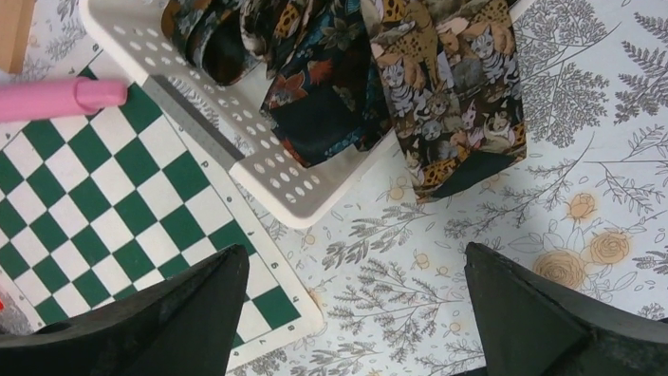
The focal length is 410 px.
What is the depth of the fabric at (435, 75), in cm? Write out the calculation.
Actual span ~ 7.0 cm
Edge pixels: (385, 88), (514, 57)
Span in the image = sqrt((514 - 385)**2 + (88 - 57)**2) = 133 px
Depth = focal length * actual span / span in the image = 410 * 7.0 / 133 = 21.6 cm
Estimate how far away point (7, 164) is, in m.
0.419
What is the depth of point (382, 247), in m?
0.352
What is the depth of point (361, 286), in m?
0.367
